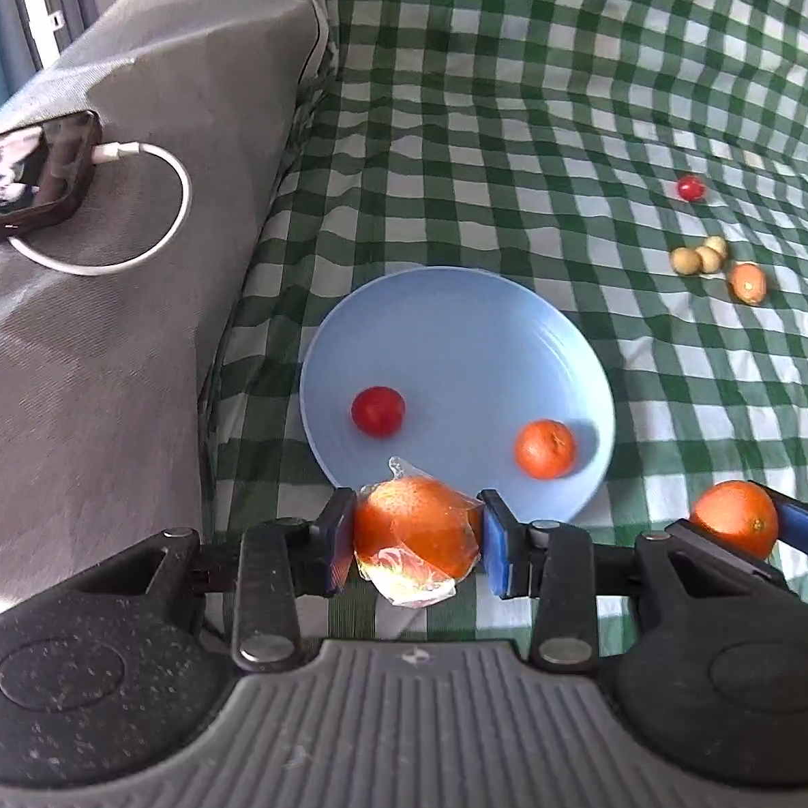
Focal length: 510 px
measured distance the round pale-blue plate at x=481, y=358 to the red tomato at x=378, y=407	3.4 in
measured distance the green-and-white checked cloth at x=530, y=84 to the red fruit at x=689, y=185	9.1 in
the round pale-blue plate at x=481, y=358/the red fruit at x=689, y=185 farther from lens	the red fruit
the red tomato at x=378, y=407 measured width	1.2 in
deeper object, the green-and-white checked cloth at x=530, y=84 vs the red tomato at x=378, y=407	the green-and-white checked cloth
